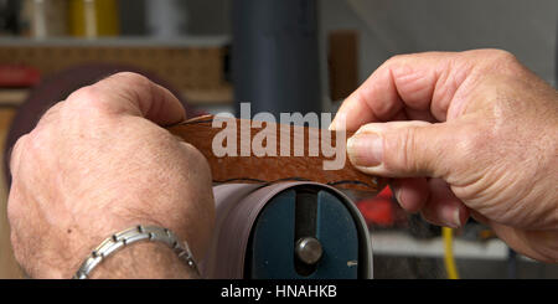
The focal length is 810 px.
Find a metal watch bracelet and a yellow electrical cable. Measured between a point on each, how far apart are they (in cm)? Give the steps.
Metal watch bracelet: at (134, 238), depth ≈ 39.9 cm
Yellow electrical cable: at (449, 253), depth ≈ 75.4 cm
Offset in the image plane ≈ 23.7 cm
Depth offset = 75.4 − 39.9 = 35.5 cm
Straight-line distance = √(offset in the image plane² + depth offset²) = √(23.7² + 35.5²) = 42.7 cm
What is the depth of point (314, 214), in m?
0.476
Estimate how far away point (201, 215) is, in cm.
44.0
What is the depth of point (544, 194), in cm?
50.4
